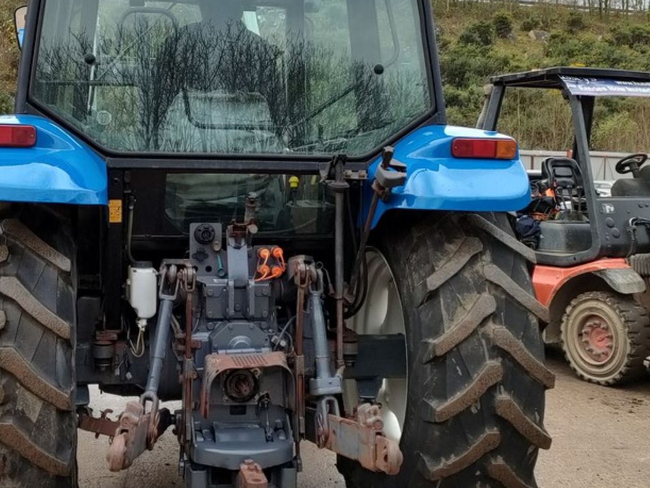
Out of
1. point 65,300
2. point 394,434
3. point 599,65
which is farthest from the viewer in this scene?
point 599,65

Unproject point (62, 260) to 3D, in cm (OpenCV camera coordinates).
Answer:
(-86, 6, 287)

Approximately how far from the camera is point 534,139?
91.1 feet

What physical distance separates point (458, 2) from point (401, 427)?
39.9 meters

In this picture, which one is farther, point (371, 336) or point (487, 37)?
point (487, 37)

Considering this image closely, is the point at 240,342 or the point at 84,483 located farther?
the point at 84,483

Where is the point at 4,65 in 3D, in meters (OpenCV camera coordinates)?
(-11.47, -6.40, 31.28)

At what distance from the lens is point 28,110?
3161 mm

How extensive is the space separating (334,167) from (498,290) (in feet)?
2.27

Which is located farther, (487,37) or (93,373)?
(487,37)

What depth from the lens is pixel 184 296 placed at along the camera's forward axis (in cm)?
305

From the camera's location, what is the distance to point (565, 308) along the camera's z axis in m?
7.44

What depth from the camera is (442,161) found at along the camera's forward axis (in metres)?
3.16

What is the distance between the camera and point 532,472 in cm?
316

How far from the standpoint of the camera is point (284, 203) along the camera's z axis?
11.2 ft

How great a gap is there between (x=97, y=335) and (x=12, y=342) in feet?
1.79

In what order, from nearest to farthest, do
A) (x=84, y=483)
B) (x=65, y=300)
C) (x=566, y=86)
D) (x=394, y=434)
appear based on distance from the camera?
(x=65, y=300)
(x=394, y=434)
(x=84, y=483)
(x=566, y=86)

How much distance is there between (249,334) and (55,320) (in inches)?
26.2

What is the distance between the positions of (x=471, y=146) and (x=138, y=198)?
46.7 inches

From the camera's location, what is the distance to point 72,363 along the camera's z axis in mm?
2822

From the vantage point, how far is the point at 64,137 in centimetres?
302

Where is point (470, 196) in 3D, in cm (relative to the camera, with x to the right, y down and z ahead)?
(48, -16, 305)

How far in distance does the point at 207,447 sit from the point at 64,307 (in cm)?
65
